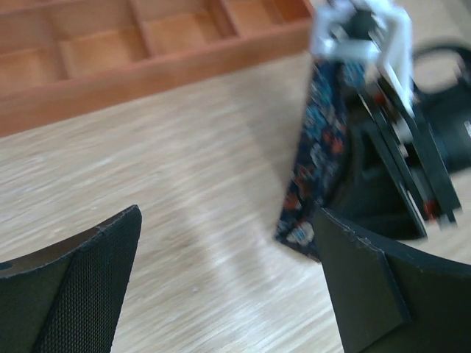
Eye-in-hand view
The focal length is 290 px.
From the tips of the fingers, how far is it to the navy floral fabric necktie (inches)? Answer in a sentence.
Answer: The gap from the gripper tips to the navy floral fabric necktie is around 7.9 inches.
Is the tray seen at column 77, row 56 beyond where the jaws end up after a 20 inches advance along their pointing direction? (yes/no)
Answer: no
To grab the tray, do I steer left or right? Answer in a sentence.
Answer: From the hand's current position, the tray is to the left.
